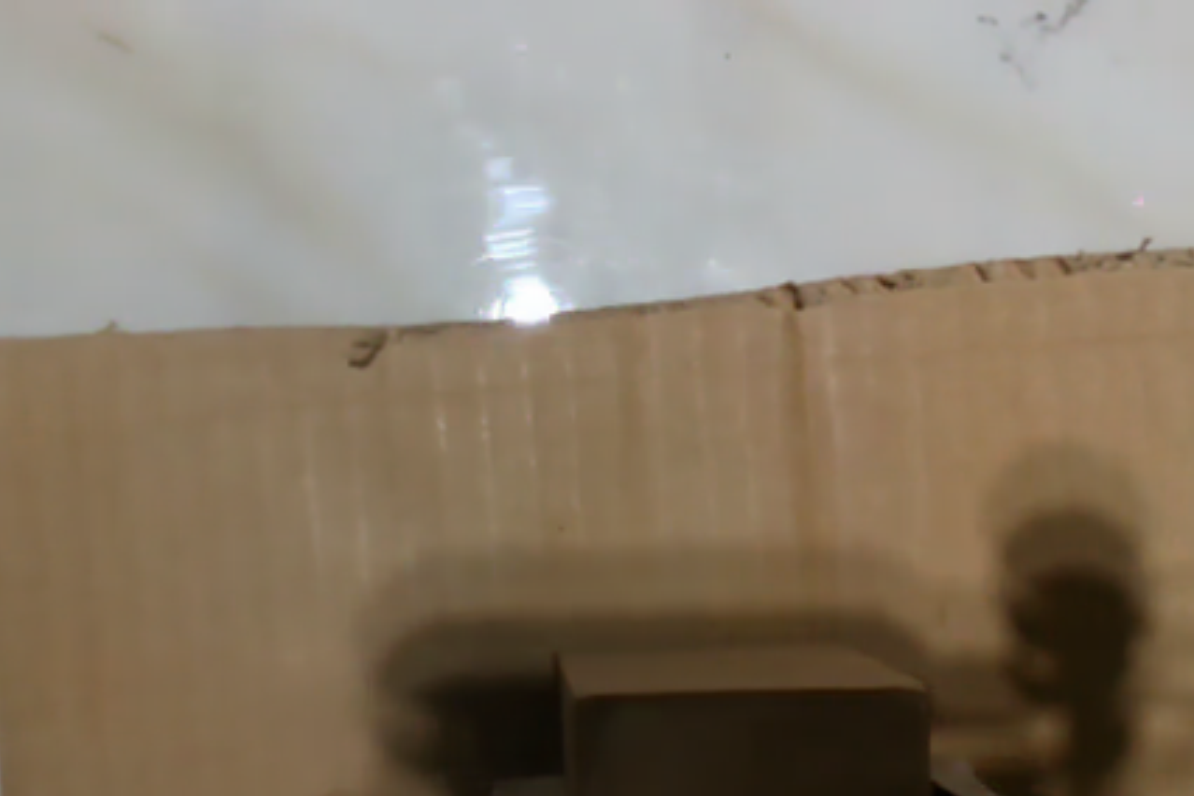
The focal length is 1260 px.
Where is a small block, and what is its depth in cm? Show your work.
Position in the image: (741, 755)
Opposite edges: (566, 757), (928, 746)
Size in the image = sqrt((928 - 566)^2 + (757 - 746)^2) = 362 px
True size ≈ 4.5 cm
Distance = focal length * true size / size in the image = 1260 * 4.5 / 362 = 15.7 cm
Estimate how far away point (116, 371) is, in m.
0.23
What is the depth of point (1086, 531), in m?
0.23
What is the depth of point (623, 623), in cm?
22.9
